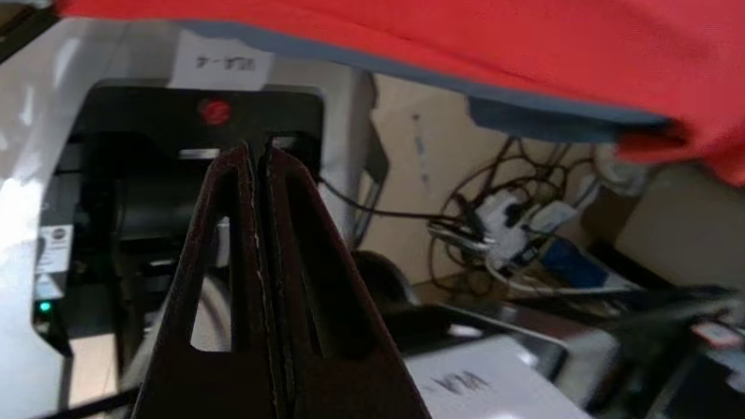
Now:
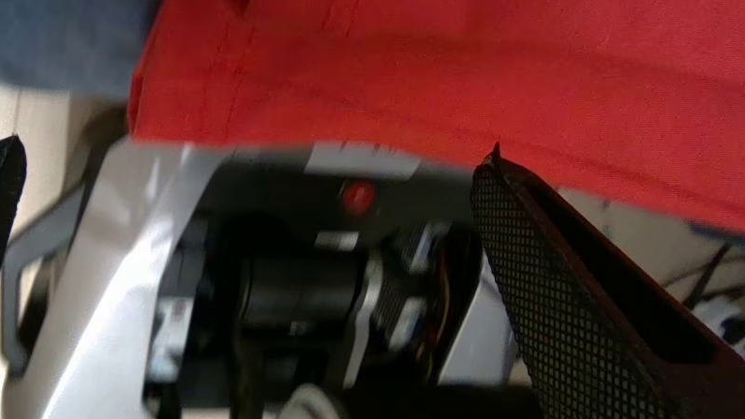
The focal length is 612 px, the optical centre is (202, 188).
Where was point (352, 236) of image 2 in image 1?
[211, 153]
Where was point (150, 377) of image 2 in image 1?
[37, 301]
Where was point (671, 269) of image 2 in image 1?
[469, 169]
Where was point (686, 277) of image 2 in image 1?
[479, 175]
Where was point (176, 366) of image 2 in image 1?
[60, 291]
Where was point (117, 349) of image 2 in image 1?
[4, 274]
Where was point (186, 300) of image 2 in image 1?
[64, 227]
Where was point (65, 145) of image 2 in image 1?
out of view
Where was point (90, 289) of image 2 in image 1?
out of view
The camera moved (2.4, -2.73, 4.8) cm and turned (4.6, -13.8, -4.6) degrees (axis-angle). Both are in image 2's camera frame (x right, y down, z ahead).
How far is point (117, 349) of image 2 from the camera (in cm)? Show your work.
Match in image 1: (4, 274)
Lens distortion: small
Without the rotation = (4, 274) rotated by (-4.6, 13.8, 4.6) degrees = (148, 310)
Shift in y = 310 - 349 = -39 px
Pixels from centre = 310 - 188 = 122 px
Depth = (focal length * move down - pixels from centre * move ahead) / shift = (612 * (-2.73) - 122 * 4.8) / (-39) = (-1670.76 - 585.6) / (-39) = -2256.36 / (-39) = 57.9 cm
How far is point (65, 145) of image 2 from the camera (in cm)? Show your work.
Match in image 1: out of view, so can't triangulate
Depth by eye: about 72.2 cm
